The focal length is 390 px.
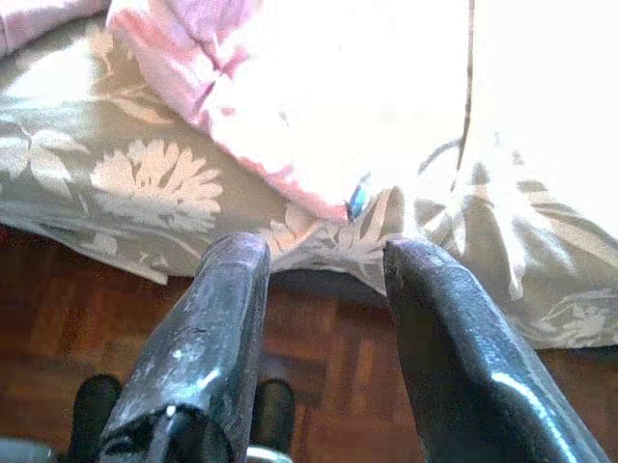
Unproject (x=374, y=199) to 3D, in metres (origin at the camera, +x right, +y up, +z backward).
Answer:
(0.052, 0.022, -0.298)

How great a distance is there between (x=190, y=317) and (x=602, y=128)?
37.1 cm

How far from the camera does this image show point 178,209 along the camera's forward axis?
31.1 cm

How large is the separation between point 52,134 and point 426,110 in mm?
281

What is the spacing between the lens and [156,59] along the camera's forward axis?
0.25m

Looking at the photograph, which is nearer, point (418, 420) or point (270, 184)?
point (418, 420)

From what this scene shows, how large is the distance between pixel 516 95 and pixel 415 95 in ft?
0.28

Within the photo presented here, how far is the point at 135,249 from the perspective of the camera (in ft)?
1.32

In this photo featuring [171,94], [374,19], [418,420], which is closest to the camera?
[418,420]

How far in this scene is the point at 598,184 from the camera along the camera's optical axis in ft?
1.00

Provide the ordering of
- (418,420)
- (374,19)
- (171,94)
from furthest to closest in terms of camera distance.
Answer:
1. (374,19)
2. (171,94)
3. (418,420)

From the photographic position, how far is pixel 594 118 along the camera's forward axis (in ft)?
1.02

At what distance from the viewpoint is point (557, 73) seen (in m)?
0.32

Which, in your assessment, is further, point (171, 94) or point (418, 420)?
point (171, 94)

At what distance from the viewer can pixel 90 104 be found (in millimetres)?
284

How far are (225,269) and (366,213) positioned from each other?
0.24m

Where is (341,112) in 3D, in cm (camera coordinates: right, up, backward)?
(2.6, 8.5, -28.5)

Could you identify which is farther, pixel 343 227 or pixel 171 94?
pixel 343 227

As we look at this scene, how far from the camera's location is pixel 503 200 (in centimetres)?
30.4

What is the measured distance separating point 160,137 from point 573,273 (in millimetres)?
353

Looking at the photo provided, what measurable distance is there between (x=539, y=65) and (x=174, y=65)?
0.957 feet

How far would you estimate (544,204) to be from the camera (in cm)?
30.5

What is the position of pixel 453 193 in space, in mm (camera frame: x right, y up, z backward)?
(115, 27, -302)
